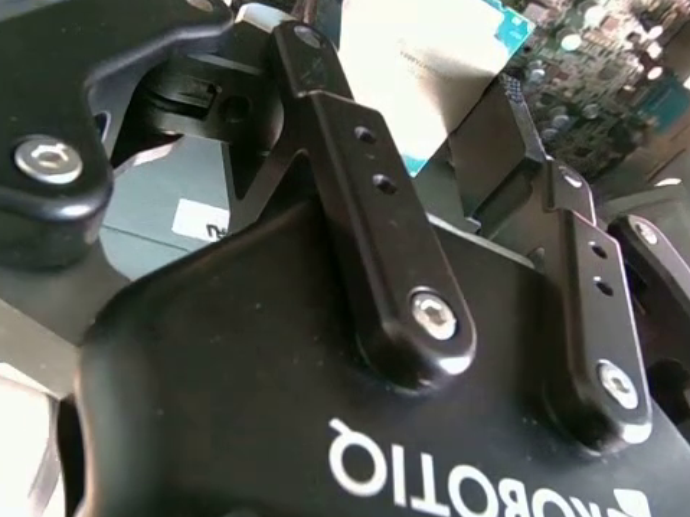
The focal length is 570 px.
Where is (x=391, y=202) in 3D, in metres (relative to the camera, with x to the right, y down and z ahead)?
(0.007, -0.009, 0.086)

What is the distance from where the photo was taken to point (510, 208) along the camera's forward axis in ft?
0.45

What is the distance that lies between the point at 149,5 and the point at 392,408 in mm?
81

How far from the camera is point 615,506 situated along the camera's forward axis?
7.6 centimetres

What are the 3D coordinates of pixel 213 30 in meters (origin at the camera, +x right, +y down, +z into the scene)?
(-0.025, -0.043, 0.104)

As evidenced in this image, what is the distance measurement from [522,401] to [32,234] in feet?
0.22

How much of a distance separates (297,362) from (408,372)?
0.54 inches

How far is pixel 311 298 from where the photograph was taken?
0.252ft

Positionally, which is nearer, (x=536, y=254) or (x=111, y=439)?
(x=111, y=439)

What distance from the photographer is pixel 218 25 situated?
4.14 inches

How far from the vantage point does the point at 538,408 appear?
81mm

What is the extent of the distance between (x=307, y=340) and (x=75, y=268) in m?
0.03

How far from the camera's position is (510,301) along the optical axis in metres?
0.09

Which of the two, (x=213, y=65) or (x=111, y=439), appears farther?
(x=213, y=65)

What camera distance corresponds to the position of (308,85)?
104 millimetres

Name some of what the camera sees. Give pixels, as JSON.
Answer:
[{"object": "cpu", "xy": [427, 29]}]

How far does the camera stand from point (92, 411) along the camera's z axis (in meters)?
0.06

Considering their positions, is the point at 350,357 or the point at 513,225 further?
the point at 513,225
